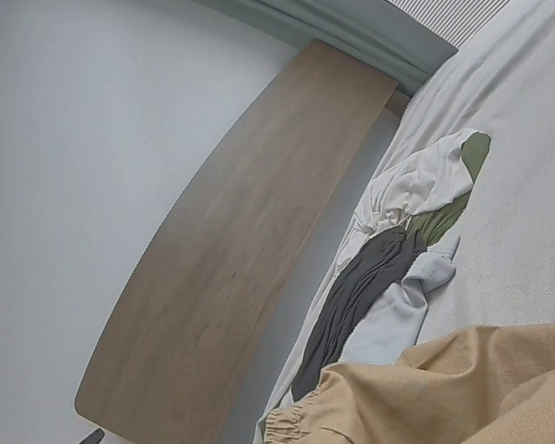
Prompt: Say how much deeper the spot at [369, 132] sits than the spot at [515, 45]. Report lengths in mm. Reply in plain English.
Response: Just about 784 millimetres.

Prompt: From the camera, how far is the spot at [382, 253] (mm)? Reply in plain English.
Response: 473 millimetres from the camera.

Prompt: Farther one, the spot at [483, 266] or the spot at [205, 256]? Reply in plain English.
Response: That would be the spot at [205, 256].

